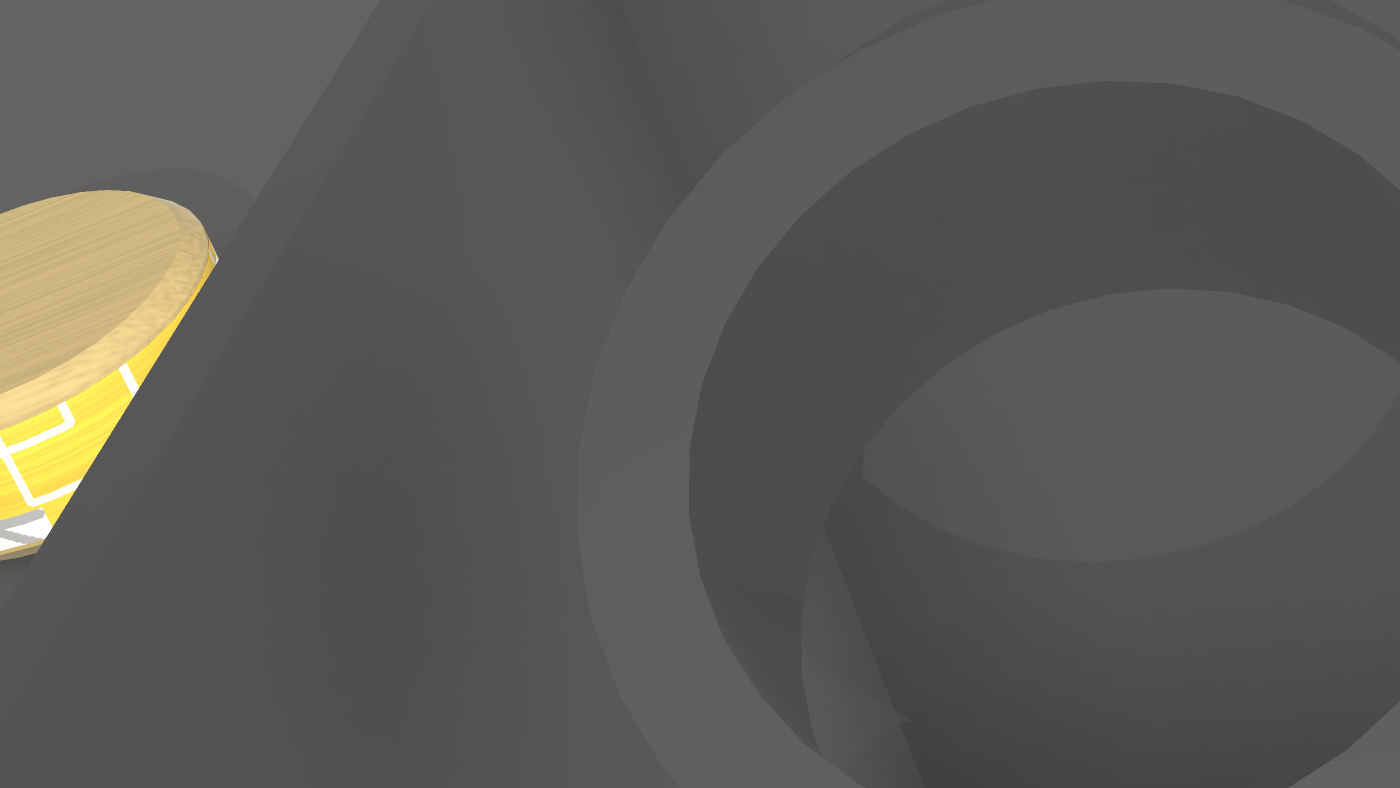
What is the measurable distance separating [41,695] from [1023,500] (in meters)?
0.20

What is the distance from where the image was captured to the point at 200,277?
2.219ft

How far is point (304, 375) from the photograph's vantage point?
360 millimetres

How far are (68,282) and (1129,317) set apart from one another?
0.29 metres

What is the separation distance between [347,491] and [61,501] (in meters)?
0.31

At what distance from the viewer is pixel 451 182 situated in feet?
1.30

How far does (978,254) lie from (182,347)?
83 millimetres

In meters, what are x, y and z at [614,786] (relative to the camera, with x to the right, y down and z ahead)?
(-0.010, 0.047, 0.417)

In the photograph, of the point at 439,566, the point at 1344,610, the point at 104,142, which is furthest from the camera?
the point at 104,142

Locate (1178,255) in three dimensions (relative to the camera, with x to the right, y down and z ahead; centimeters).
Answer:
(5.1, -1.5, 37.2)

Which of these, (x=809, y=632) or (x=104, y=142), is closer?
(x=809, y=632)

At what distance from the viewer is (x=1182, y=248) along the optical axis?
1.214ft

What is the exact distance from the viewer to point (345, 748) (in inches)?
14.11

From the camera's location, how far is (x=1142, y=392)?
464 mm

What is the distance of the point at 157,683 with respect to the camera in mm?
327

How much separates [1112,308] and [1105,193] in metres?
0.10

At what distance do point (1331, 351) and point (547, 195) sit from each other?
10.7 cm

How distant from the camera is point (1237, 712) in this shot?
0.49 meters

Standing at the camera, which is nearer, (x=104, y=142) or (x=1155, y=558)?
(x=1155, y=558)

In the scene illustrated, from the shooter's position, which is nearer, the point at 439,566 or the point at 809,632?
the point at 439,566

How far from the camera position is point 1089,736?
0.50m

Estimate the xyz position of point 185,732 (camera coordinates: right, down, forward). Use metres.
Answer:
(-0.049, 0.032, 0.330)

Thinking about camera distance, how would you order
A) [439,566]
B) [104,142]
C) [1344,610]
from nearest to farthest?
[439,566] < [1344,610] < [104,142]
